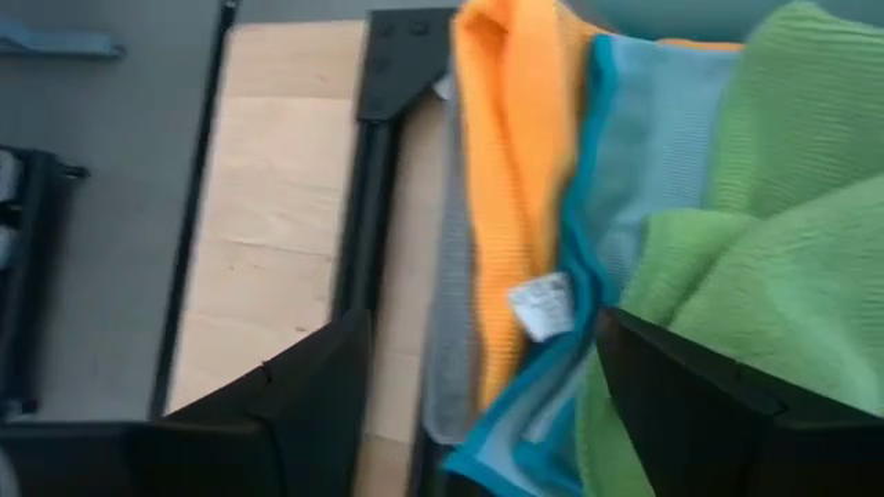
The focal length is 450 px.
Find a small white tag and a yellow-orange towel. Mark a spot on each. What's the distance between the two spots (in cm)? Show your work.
Small white tag: pixel (543, 304), depth ≈ 14.3 cm
Yellow-orange towel: pixel (504, 180), depth ≈ 14.9 cm
Gap across the image ≈ 4.2 cm
Depth gap = 14.9 − 14.3 = 0.6 cm
Straight-line distance = √(gap across the image² + depth gap²) = √(4.2² + 0.6²) = 4.2 cm
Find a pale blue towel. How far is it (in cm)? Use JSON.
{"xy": [656, 124], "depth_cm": 16.9}
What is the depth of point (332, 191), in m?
0.262
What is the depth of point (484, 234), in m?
0.151
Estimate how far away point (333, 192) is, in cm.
26.1
